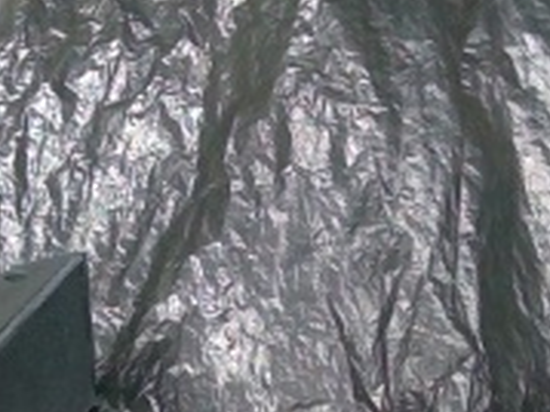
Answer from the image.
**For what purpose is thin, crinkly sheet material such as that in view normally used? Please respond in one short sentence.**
Such material is normally used for wrapping, covering or containing things.

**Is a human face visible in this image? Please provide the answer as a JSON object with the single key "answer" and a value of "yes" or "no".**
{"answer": "no"}

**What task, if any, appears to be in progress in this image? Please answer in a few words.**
Unclear; possibly handling crinkled sheeting

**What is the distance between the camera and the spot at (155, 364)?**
About 10.9 centimetres

